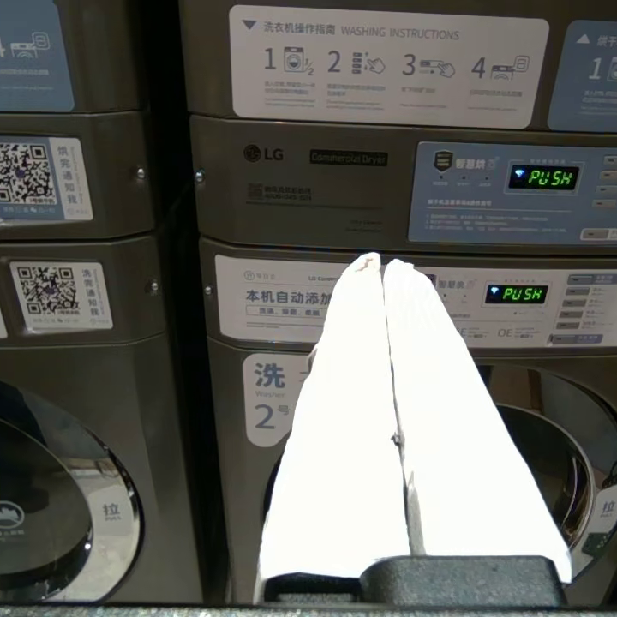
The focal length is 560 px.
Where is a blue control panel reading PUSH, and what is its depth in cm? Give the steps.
Pixel: (499, 194)
Endpoints: (547, 243), (550, 146)
Apparent span = sqrt((550 - 547)**2 + (243 - 146)**2) = 97 px
Real span ~ 10.2 cm
Depth = focal length * real span / apparent span = 560 * 10.2 / 97 = 58.9 cm
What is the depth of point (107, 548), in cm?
84.0
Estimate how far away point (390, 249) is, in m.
0.602
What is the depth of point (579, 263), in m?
0.618
